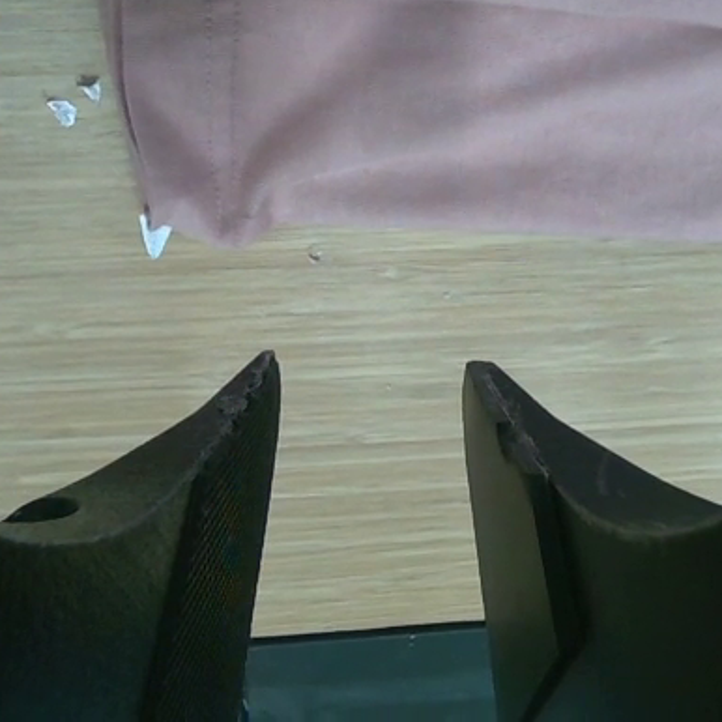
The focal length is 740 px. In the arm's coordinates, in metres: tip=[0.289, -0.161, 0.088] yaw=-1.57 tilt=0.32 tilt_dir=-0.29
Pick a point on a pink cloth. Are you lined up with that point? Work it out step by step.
Pink cloth: pixel (687, 30)
Where the gripper would land: (353, 195)
Offset right in the picture: about 0.090 m
Offset up in the picture: about 0.046 m
Picture right, in the arm's axes = (cos(yaw), sin(yaw)) = (cos(-1.57), sin(-1.57)) = (0.001, -1.000)
Picture up, in the arm's axes = (-sin(yaw), cos(yaw)) = (1.000, 0.001)
Move = offset right * picture right + offset up * picture up = 0.090 * (0.001, -1.000) + 0.046 * (1.000, 0.001) = (0.046, -0.090) m
Target = tip + move = (0.289, -0.161) + (0.046, -0.090) = (0.335, -0.251) m
Distance to move = sqrt(0.046^2 + (-0.090)^2) = 0.101 m
Lined up (within 0.02 m)? 0.101 >= 0.02, so no
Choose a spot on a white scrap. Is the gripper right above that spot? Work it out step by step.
White scrap: pixel (156, 236)
Where the gripper would land: (353, 195)
Offset right in the picture: about -0.058 m
Offset up in the picture: about -0.011 m
Picture right, in the arm's axes = (cos(yaw), sin(yaw)) = (cos(-1.57), sin(-1.57)) = (0.001, -1.000)
Picture up, in the arm's axes = (-sin(yaw), cos(yaw)) = (1.000, 0.001)
Move = offset right * picture right + offset up * picture up = -0.058 * (0.001, -1.000) + (-0.011) * (1.000, 0.001) = (-0.011, 0.058) m
Target = tip + move = (0.289, -0.161) + (-0.011, 0.058) = (0.278, -0.103) m
Distance to move = sqrt((-0.011)^2 + 0.058^2) = 0.059 m
Lined up (within 0.02 m)? 0.059 >= 0.02, so no
